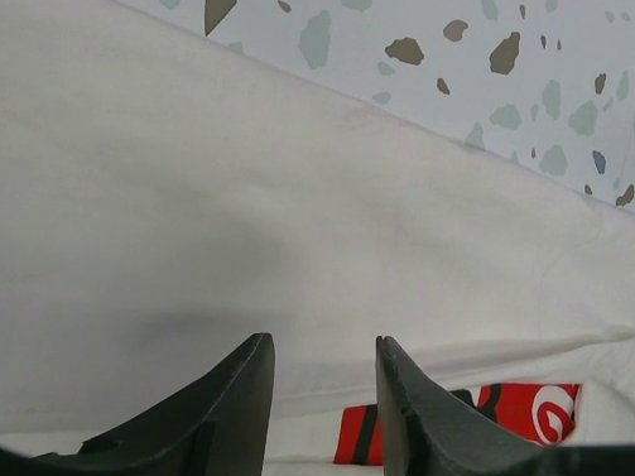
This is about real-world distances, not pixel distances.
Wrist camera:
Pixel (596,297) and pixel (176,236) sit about 24 centimetres from each other.
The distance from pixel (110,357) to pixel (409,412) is 12 centimetres.
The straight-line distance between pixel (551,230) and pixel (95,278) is 22 centimetres.
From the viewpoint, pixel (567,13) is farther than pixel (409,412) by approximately 16 centimetres.
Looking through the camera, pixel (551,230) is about 26 centimetres away.
